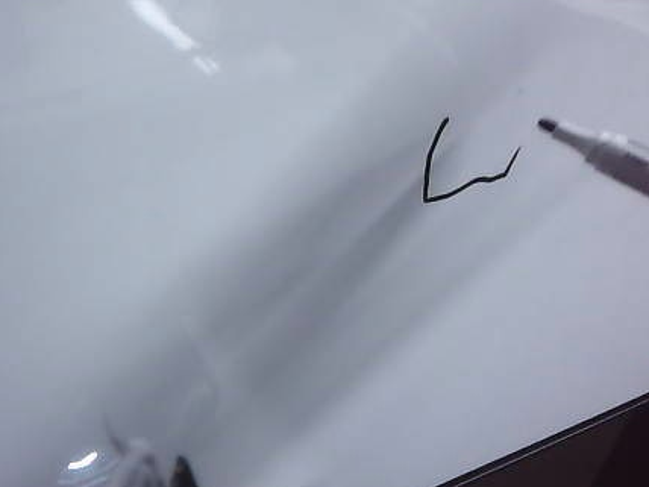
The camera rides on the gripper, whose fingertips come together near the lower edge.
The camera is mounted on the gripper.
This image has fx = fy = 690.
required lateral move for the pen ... Right
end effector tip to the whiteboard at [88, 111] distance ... 14.8 centimeters
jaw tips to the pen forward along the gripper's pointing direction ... 15.3 centimeters
